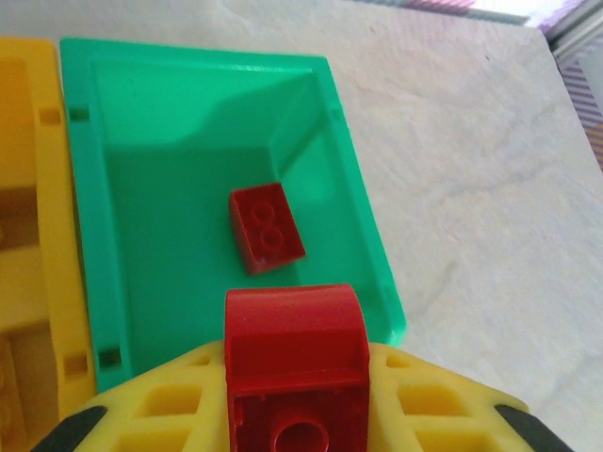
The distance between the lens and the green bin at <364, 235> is 168 mm.
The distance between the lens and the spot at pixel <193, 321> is 202 mm.
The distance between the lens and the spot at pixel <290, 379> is 78 mm.
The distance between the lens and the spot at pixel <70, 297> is 120 mm.
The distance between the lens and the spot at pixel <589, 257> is 343 mm.
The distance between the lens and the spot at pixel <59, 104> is 137 mm.
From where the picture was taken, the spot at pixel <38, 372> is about 169 mm away.
